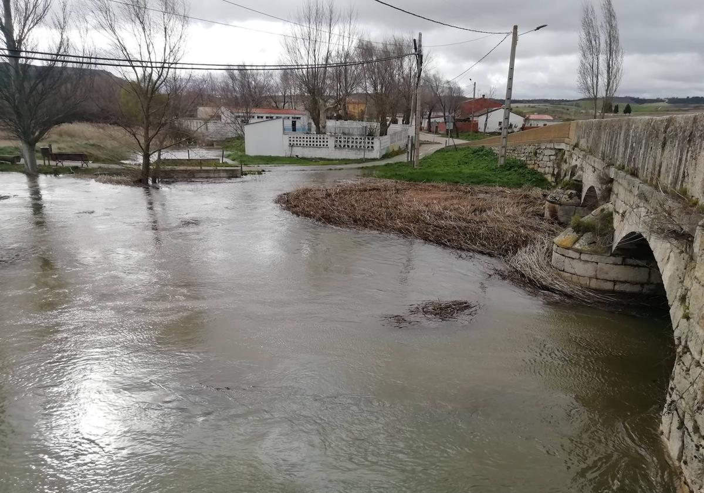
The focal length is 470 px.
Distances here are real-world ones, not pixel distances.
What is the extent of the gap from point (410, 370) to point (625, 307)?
4.61 metres

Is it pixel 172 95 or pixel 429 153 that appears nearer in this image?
pixel 172 95

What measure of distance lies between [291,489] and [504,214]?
11226 mm

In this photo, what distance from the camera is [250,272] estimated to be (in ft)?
32.6

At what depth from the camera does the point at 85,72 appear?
86.4ft

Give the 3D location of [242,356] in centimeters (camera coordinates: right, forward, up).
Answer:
(-152, 654, -153)

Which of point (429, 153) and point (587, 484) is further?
point (429, 153)

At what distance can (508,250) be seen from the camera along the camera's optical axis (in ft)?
37.9

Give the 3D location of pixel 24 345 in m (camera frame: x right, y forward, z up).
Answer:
(-4.63, 6.64, -1.40)

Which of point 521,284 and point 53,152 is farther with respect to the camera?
point 53,152

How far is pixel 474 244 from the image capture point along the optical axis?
39.6 feet

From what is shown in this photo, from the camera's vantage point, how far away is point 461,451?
4.85m

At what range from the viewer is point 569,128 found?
16.2 meters

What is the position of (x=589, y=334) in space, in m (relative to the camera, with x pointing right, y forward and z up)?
(3.80, 7.50, -1.40)

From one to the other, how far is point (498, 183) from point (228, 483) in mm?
17837

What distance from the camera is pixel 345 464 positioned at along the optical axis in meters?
4.66

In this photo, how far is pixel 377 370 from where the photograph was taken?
20.6 feet

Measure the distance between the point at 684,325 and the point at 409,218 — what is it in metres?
10.3

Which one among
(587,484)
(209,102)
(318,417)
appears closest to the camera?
(587,484)

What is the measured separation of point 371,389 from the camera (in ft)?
19.2

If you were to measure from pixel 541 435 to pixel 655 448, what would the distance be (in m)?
1.08

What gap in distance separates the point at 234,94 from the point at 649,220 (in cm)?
7447

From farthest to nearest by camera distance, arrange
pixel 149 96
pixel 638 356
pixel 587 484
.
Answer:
pixel 149 96, pixel 638 356, pixel 587 484
